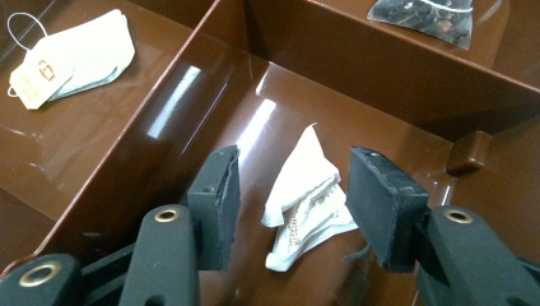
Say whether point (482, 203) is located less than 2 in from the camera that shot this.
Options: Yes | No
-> No
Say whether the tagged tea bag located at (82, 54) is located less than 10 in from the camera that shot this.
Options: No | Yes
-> Yes
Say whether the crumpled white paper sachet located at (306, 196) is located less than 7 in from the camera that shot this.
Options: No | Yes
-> Yes
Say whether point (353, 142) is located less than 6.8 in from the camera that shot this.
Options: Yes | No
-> Yes
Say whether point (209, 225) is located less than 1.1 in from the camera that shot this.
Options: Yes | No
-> No
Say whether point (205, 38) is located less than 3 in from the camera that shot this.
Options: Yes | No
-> No
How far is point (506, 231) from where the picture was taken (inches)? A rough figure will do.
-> 3 in
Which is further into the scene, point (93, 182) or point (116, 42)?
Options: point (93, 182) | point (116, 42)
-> point (116, 42)
